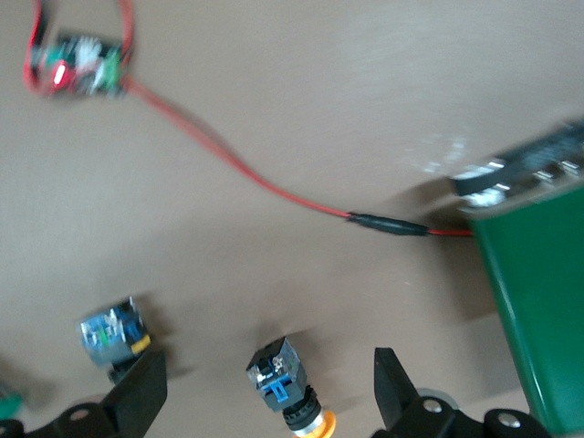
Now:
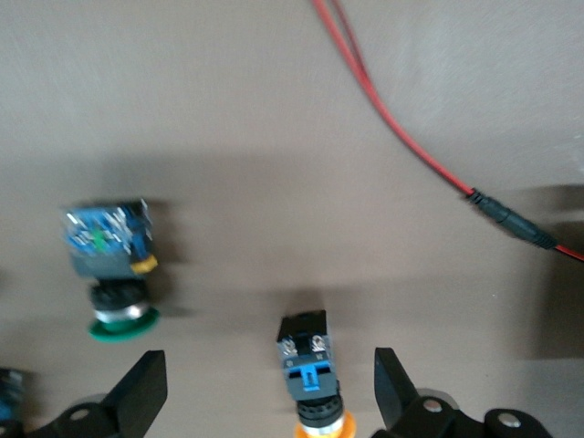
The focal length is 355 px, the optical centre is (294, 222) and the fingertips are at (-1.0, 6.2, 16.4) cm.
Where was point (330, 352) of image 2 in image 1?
[291, 367]
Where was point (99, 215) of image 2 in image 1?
[100, 319]
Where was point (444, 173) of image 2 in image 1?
[324, 209]
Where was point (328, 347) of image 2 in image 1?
[285, 363]
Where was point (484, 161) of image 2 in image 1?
[350, 190]
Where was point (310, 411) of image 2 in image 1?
[291, 418]
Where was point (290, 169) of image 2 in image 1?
[219, 242]
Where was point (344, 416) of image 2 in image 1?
[324, 415]
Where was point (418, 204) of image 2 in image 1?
[317, 236]
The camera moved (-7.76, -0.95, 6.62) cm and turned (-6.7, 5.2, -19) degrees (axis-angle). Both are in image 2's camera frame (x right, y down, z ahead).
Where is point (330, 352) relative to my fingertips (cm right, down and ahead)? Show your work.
In image 1: (291, 367)
Lens distortion: small
Corrected for the turn = (291, 367) rotated by (6.7, -5.2, 19) degrees = (221, 309)
Disparity in x = 221 − 330 = -109 px
Pixels from centre = 221 − 294 = -73 px
Depth = (focal length × move right − pixels from centre × move ahead) / disparity = (355 × (-7.76) − (-73) × 6.62) / (-109) = (-2754.8 − (-483.26)) / (-109) = -2271.54 / (-109) = 20.8 cm
Right of the camera = (x − centre x) × depth / focal length = (330 − 294) × 20.8 / 355 = 2.1 cm
Down from the camera = (y − centre y) × depth / focal length = (352 − 222) × 20.8 / 355 = 7.6 cm
Offset = (right, down, depth) − fingertips = (2.1, 7.6, 20.8) − (-1.0, 6.2, 16.4) = (3.1, 1.4, 4.4) cm
If I closed now, would that point be between the fingertips? no
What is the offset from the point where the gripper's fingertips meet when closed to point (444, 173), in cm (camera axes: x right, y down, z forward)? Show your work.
In image 1: (324, 209)
Lens distortion: small
Corrected for the turn = (324, 209) rotated by (6.7, -5.2, 19) degrees = (302, 173)
Disparity in x = 302 − 444 = -142 px
Pixels from centre = 302 − 294 = 8 px
Depth = (focal length × move right − pixels from centre × move ahead) / disparity = (355 × (-7.76) − 8 × 6.62) / (-142) = (-2754.8 − 52.96) / (-142) = -2807.76 / (-142) = 19.8 cm
Right of the camera = (x − centre x) × depth / focal length = (444 − 294) × 19.8 / 355 = 8.4 cm
Down from the camera = (y − centre y) × depth / focal length = (173 − 222) × 19.8 / 355 = -2.7 cm
Offset = (right, down, depth) − fingertips = (8.4, -2.7, 19.8) − (-1.0, 6.2, 16.4) = (9.4, -8.9, 3.4) cm
If I closed now, would that point be between the fingertips? no
